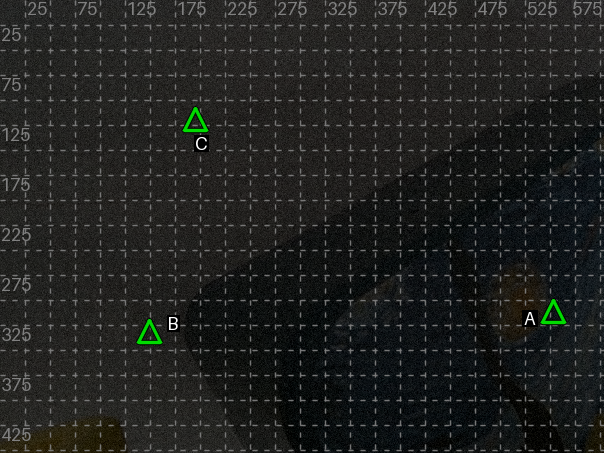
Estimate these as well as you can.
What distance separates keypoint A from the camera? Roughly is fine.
about 87 millimetres
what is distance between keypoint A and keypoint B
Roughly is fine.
about 91 millimetres
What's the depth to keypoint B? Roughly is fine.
about 135 millimetres
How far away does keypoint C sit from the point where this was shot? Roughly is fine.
about 142 millimetres
